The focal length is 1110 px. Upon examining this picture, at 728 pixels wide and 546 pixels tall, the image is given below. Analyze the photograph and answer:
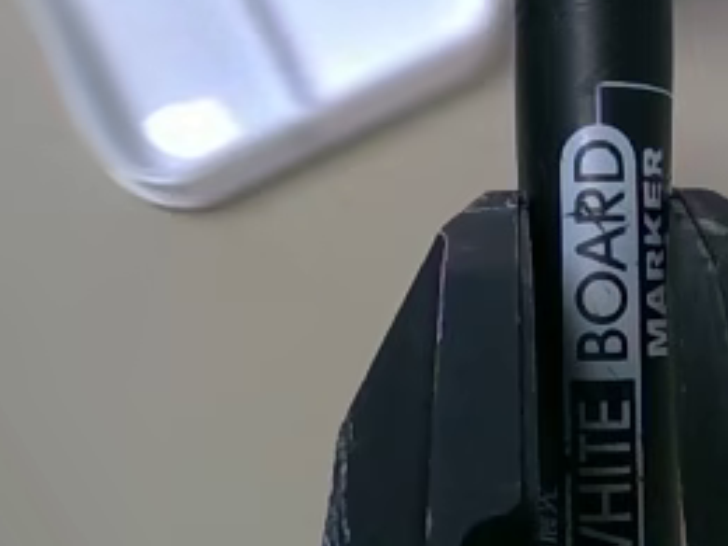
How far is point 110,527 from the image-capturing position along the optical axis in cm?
21.2

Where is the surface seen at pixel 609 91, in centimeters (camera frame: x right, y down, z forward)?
(2.7, -2.0, 11.6)

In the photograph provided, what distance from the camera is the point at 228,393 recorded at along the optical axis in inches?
8.47

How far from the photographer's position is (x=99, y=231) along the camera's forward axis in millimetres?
224

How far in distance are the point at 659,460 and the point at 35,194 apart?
0.152m

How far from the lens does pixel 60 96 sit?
23.1 centimetres

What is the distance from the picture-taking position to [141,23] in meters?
0.227

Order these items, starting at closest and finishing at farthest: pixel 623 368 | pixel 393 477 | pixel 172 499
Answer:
1. pixel 393 477
2. pixel 623 368
3. pixel 172 499

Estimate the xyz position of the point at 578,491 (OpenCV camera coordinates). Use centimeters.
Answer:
(2.3, 2.3, 11.6)

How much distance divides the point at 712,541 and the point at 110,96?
16.8cm

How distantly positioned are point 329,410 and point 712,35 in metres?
0.108

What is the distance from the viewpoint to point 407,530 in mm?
84

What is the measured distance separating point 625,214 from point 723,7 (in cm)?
12.5

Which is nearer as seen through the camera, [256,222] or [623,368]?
[623,368]

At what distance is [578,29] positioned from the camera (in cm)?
11.7

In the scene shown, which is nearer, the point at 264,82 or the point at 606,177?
the point at 606,177

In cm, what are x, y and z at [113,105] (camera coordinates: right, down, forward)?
(-4.9, -3.4, 22.6)

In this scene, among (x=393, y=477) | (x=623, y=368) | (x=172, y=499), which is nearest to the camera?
(x=393, y=477)

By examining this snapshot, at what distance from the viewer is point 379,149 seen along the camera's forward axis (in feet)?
0.728

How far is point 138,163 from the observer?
222mm

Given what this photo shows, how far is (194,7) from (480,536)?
16.7 centimetres

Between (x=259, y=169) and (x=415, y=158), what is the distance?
3.1 cm
